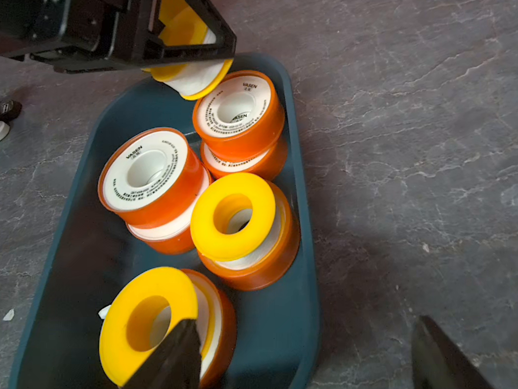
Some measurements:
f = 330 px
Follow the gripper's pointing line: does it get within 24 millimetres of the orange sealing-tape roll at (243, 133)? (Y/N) N
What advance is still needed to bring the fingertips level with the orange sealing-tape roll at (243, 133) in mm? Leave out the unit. 160
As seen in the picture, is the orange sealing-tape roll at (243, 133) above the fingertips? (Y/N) Y
